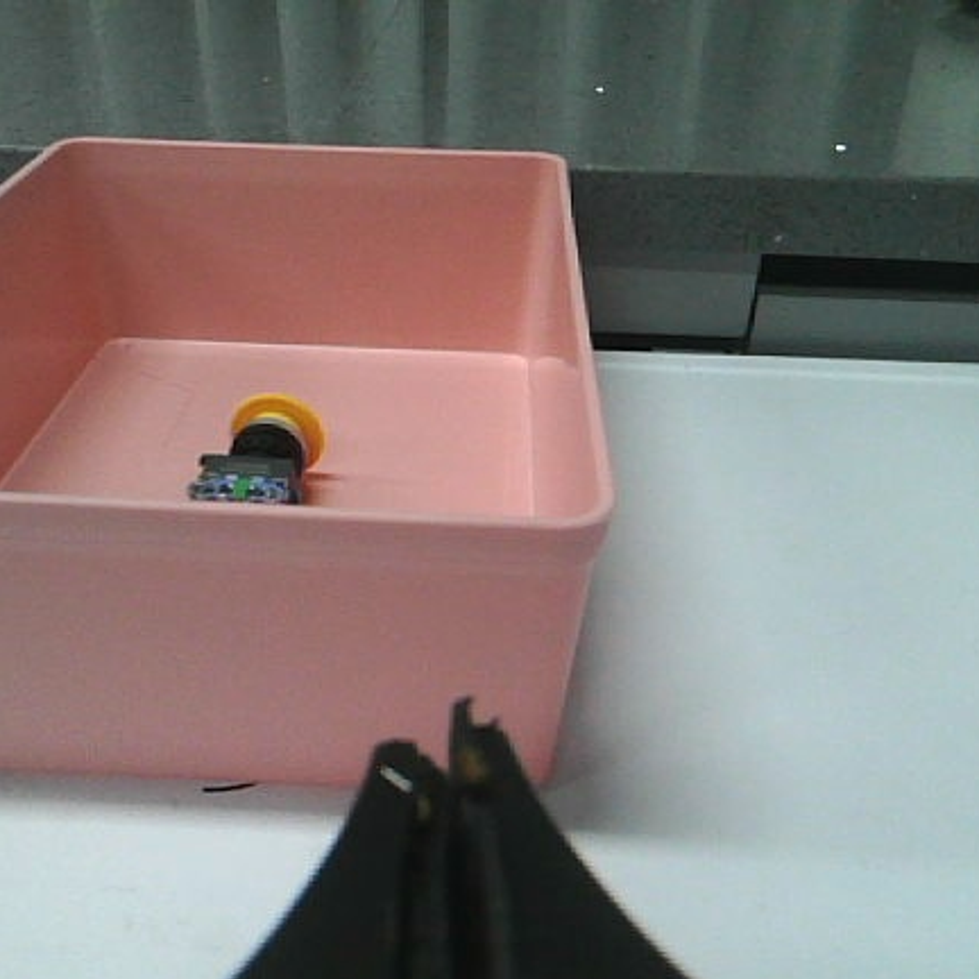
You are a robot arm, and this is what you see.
Compared with the fingertips, the button located at x=264, y=452 sits off to the side by 6.6 centimetres left.
Compared with the fingertips, the bin located at x=162, y=635 sits off to the side by 7.2 centimetres left.
Looking down the gripper's axis, the fingertips are behind the button located at x=264, y=452 by 31.0 centimetres.
